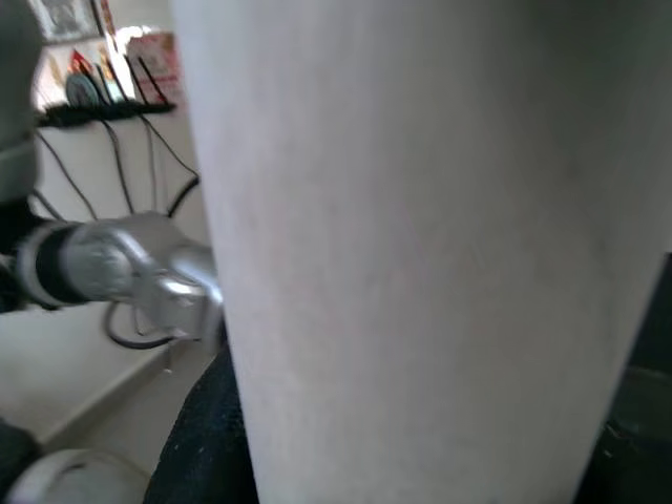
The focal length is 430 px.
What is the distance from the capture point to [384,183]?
0.05 m

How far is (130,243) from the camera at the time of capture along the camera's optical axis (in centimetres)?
28.2

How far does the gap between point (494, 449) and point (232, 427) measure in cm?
3.9

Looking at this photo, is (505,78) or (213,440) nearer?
(505,78)

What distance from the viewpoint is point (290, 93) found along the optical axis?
46mm

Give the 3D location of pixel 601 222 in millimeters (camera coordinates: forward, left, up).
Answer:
(49, -30, 3)

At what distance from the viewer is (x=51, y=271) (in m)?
0.30

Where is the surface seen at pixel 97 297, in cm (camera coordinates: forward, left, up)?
(29.9, 17.4, -3.8)

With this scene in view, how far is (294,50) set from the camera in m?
0.04

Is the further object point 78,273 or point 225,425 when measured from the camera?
point 78,273

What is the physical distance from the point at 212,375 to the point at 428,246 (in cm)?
4.3

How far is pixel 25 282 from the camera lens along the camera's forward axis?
0.30m

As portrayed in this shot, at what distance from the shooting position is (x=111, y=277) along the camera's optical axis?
0.943ft

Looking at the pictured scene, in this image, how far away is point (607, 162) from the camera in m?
0.05

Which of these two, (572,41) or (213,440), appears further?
(213,440)

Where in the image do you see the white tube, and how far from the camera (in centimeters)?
[420, 242], 4.9 centimeters

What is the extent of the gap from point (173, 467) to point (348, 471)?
0.082 feet
